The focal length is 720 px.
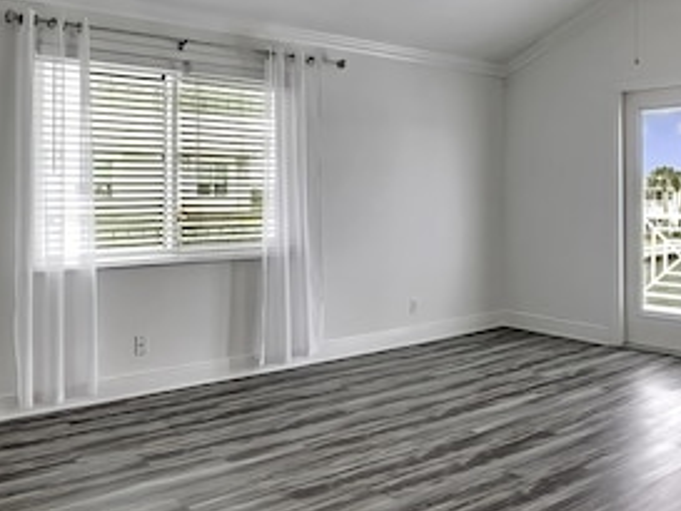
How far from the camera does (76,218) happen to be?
4.21 metres

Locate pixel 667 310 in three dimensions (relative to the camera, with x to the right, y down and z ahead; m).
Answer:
(2.61, 0.41, 5.99)

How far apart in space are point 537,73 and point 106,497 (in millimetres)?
5155

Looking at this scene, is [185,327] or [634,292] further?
[634,292]

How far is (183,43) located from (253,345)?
7.10 feet

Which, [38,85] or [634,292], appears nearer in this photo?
[38,85]

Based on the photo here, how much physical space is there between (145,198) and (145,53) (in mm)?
932

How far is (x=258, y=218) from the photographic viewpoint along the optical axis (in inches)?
204

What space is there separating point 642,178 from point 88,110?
4.37 metres

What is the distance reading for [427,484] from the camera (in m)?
3.33

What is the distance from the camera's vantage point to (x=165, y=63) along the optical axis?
4.62 m

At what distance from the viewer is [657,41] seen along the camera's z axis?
5.71m

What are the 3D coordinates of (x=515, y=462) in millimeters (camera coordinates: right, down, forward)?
(828, 973, 3609)

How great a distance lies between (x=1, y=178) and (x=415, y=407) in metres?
2.78

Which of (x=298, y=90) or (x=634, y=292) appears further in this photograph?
(x=634, y=292)

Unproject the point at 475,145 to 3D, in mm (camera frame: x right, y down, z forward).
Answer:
(1228, -1029, 6630)

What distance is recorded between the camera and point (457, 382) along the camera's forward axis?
5.05 metres

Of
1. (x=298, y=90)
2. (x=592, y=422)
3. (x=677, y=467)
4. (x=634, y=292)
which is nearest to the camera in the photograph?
(x=677, y=467)

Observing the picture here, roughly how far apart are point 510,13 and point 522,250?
2216 millimetres

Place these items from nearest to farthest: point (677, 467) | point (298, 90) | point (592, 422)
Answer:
point (677, 467), point (592, 422), point (298, 90)

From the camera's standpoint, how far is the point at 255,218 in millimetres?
5169

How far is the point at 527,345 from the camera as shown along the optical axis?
621 centimetres

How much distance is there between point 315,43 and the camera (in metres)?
5.37
